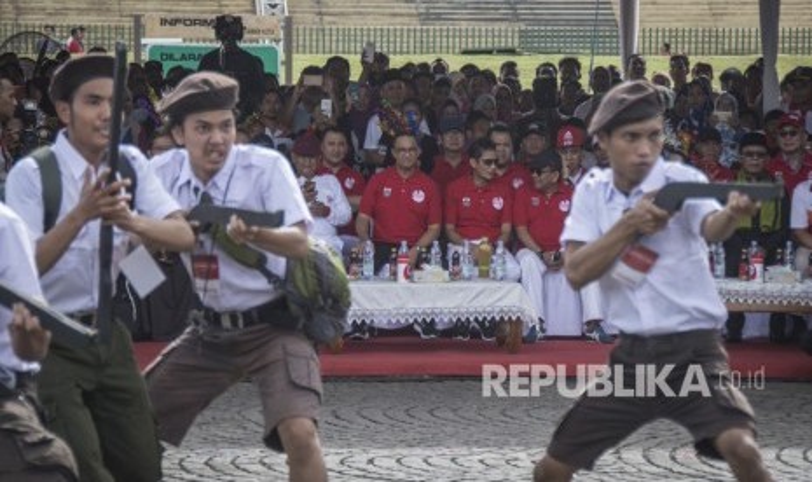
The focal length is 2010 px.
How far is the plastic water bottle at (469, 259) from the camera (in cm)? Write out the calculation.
Edge pixels: (469, 239), (470, 279)
True size ≈ 30.9 cm
Size in the image = sqrt((470 - 469)^2 + (279 - 239)^2) = 40 px
Depth = focal length * true size / size in the image = 2010 * 30.9 / 40 = 1552.7 cm
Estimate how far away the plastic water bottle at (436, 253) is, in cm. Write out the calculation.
Edge pixels: (435, 240), (435, 266)
True size ≈ 20.2 cm
Size in the image = 266 - 240 = 26 px
Depth = focal length * true size / size in the image = 2010 * 20.2 / 26 = 1561.6 cm
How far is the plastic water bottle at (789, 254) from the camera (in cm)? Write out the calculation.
Edge pixels: (789, 240), (789, 267)
True size ≈ 20.8 cm
Size in the image = 267 - 240 = 27 px
Depth = focal length * true size / size in the image = 2010 * 20.8 / 27 = 1548.4 cm
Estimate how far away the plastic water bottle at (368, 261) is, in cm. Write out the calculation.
Edge pixels: (368, 239), (367, 279)
True size ≈ 30.0 cm
Size in the image = sqrt((368 - 367)^2 + (279 - 239)^2) = 40 px
Depth = focal length * true size / size in the image = 2010 * 30.0 / 40 = 1507.5 cm
